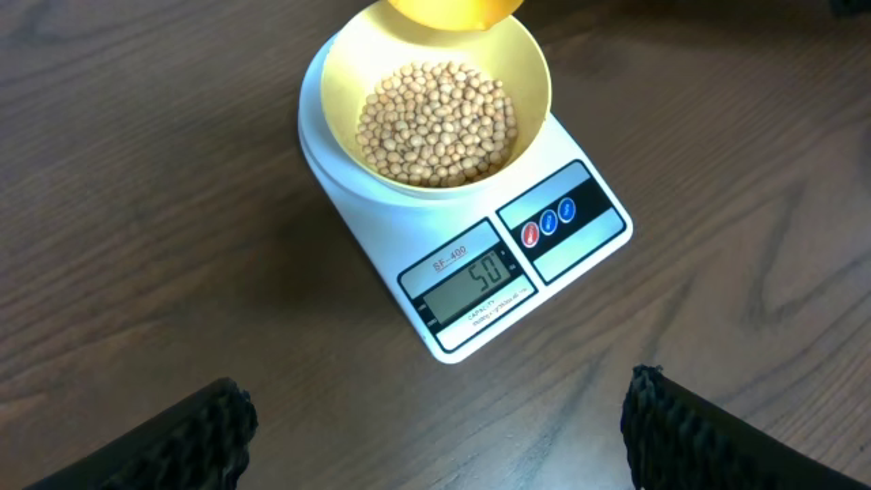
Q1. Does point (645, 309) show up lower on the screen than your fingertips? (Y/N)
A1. N

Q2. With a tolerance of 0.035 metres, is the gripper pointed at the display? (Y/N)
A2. N

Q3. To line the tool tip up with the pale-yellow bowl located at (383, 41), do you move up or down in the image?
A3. up

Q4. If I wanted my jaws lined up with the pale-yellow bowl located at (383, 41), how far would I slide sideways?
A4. 0.032 metres left

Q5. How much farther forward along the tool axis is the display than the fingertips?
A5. 0.159 metres

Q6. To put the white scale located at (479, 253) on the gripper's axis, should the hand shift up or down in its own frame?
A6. down

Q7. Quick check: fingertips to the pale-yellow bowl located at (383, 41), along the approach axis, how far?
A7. 0.213 metres

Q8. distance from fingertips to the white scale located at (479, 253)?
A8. 0.179 metres

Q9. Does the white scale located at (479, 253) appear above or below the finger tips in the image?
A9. above

